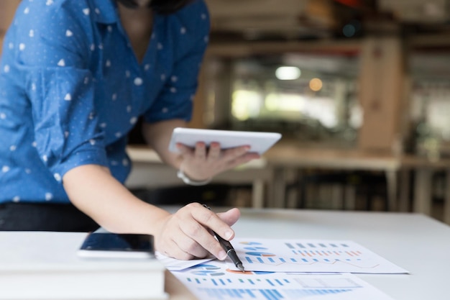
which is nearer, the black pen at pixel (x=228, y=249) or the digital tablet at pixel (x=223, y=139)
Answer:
black pen
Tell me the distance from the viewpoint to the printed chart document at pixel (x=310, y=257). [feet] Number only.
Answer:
4.6
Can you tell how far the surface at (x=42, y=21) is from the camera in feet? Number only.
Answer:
5.0
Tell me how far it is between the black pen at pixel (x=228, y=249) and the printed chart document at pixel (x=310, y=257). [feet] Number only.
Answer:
0.5
